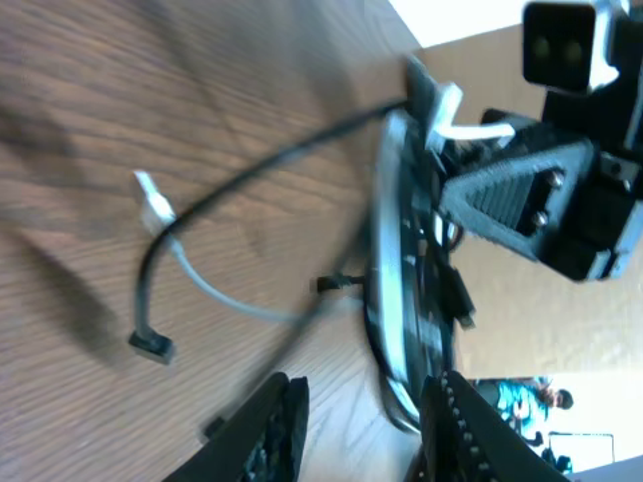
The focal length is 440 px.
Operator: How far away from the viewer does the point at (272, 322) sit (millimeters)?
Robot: 328
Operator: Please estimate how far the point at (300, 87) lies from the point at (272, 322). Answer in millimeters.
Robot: 220
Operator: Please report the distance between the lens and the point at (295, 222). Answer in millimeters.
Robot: 375
